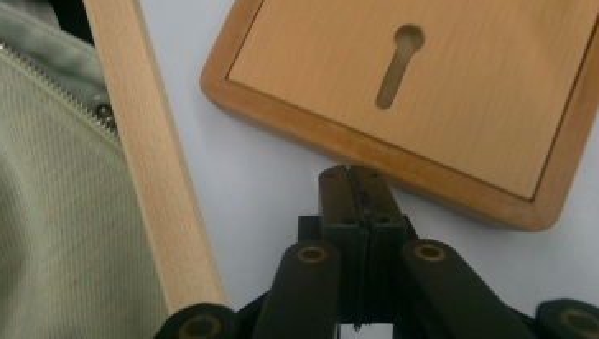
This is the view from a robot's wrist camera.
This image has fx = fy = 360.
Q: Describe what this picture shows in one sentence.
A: A closed black gripper points toward a wooden panel with rounded corners and a keyhole-shaped slot on a pale surface, with a light wood strip and pale green ribbed fabric with a zipper at the left.
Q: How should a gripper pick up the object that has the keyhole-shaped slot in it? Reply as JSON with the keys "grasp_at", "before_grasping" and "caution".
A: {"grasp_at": "the raised outer wooden border", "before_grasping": "open the jaws and line them up with the nearest edge", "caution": "grip firmly but gently to avoid scratching the wood, and keep it level while lifting"}
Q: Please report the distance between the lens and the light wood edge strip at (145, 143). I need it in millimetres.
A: 155 mm
